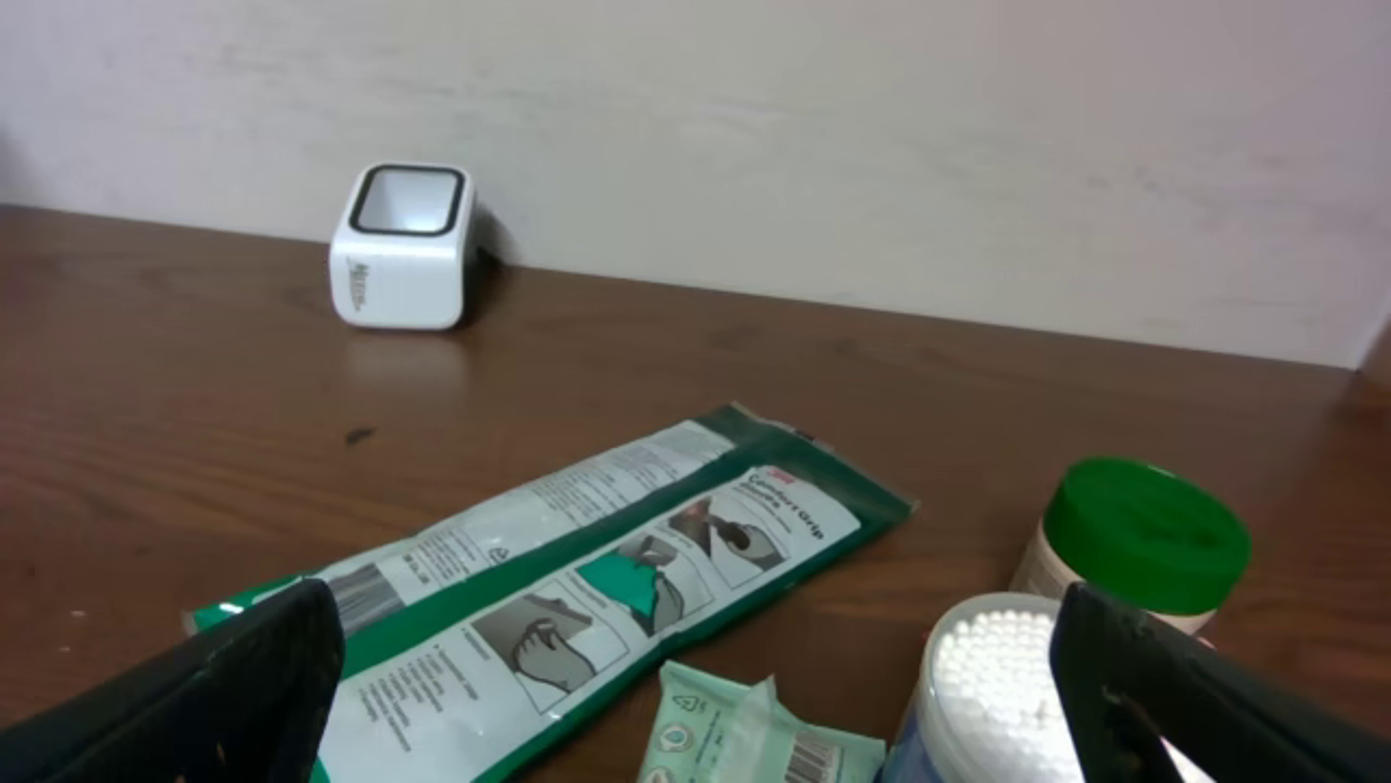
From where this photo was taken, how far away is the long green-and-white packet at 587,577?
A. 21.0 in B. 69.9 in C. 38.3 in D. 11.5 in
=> D
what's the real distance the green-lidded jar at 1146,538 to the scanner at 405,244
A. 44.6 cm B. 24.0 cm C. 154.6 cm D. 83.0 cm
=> A
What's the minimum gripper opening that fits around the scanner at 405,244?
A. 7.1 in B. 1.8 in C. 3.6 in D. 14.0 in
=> C
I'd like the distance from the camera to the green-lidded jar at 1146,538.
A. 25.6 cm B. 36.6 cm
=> A
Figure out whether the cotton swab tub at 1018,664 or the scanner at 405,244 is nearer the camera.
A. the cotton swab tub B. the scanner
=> A
